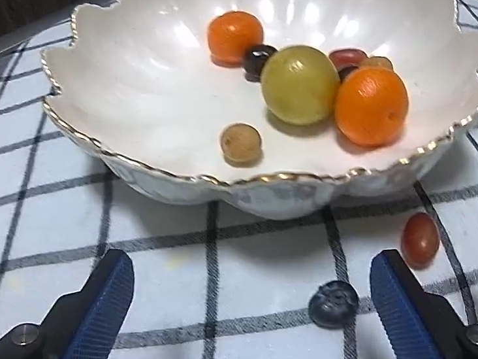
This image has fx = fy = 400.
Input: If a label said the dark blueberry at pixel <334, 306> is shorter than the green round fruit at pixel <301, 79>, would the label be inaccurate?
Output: no
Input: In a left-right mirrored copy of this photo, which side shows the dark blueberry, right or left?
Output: left
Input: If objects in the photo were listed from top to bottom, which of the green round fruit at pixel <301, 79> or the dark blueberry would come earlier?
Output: the green round fruit
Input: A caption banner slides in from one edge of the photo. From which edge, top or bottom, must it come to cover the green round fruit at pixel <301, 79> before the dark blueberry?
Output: top
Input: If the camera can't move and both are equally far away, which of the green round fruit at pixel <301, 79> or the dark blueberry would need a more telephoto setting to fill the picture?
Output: the dark blueberry
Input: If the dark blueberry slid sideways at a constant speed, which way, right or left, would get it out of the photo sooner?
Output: right
